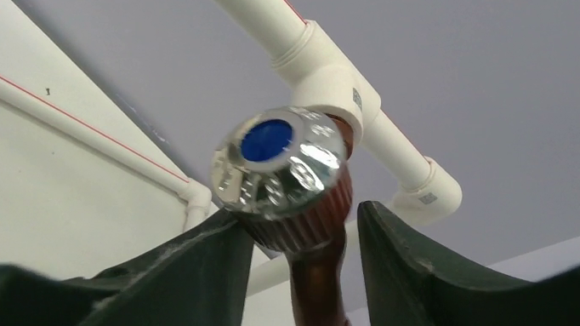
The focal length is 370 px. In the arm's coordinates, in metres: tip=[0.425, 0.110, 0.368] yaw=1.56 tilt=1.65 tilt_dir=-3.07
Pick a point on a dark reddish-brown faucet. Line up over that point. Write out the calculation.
Dark reddish-brown faucet: at (279, 171)
Going straight down, the gripper lands: below the picture
Error right in the picture ≈ -0.040 m
Error up in the picture ≈ -0.026 m (measured parallel to the ground, though from here the point appears above the landing spot)
Picture right, in the arm's axes = (cos(yaw), sin(yaw)) = (cos(1.56), sin(1.56)) = (0.011, 1.000)
Picture up, in the arm's axes = (-sin(yaw), cos(yaw)) = (-1.000, 0.011)
Move = error right × picture right + error up × picture up = -0.040 × (0.011, 1.000) + (-0.026) × (-1.000, 0.011) = (0.026, -0.040) m
Target = tip + move = (0.425, 0.110) + (0.026, -0.040) = (0.451, 0.070) m
Length of the move = √(0.026² + (-0.040)²) = 0.048 m
Already lined up (within 0.02 m)? 0.048 ≥ 0.02, so no
